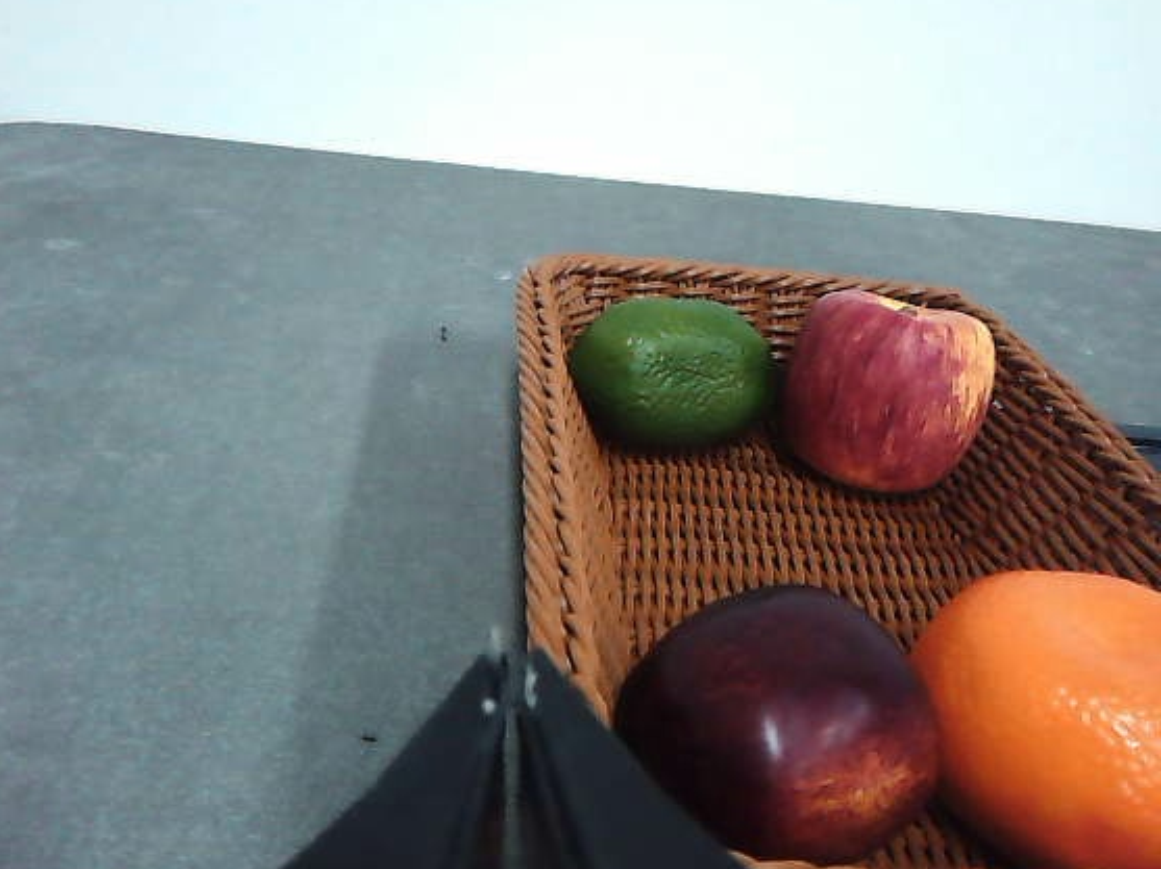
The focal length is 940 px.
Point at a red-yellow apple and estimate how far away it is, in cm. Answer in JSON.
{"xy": [891, 380], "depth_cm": 32.5}
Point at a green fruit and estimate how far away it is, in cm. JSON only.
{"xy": [672, 371], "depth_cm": 34.2}
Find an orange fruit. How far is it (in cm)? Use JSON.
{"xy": [1039, 663], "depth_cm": 21.3}
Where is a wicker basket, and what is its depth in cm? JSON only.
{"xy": [640, 538], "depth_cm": 32.8}
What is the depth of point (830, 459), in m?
0.345
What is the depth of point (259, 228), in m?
0.561
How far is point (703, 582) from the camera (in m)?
0.309
